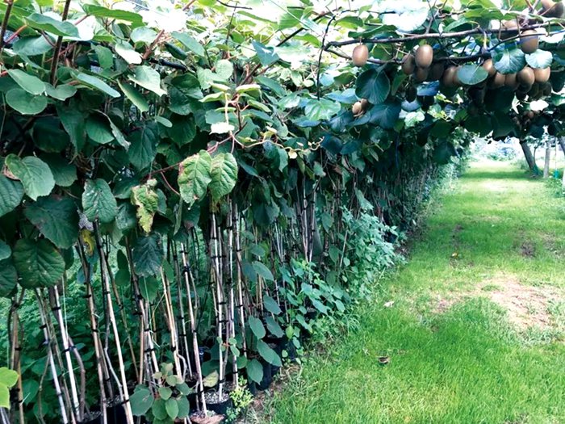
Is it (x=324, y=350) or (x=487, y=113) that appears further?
(x=324, y=350)

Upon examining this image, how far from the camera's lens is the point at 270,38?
1457 millimetres

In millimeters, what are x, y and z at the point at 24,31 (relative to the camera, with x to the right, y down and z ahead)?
(-540, -378, 896)

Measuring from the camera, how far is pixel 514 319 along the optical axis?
2.86m

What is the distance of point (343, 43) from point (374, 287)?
2.37 meters

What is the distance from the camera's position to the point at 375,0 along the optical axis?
3.92 feet

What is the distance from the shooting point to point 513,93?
1.50m

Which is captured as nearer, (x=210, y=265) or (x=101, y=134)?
(x=101, y=134)

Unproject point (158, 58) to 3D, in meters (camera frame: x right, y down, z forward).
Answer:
(-0.35, -0.43, 1.19)

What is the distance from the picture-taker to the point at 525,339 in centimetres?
255

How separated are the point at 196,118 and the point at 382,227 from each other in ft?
8.14

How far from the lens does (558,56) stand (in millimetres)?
1449

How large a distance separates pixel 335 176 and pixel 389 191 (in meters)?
2.07

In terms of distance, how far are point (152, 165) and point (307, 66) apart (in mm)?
928

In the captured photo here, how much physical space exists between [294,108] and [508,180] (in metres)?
13.2

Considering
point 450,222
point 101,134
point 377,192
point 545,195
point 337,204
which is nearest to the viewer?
point 101,134

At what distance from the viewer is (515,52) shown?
1279 mm

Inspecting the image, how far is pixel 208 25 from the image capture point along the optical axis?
4.72 feet

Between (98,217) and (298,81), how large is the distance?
1.03 metres

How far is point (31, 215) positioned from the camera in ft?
3.00

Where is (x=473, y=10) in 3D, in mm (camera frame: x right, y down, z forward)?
(541, -572, 1215)

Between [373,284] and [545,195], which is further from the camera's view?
[545,195]

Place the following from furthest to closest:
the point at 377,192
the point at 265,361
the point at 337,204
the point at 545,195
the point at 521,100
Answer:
the point at 545,195 > the point at 377,192 > the point at 337,204 > the point at 265,361 > the point at 521,100
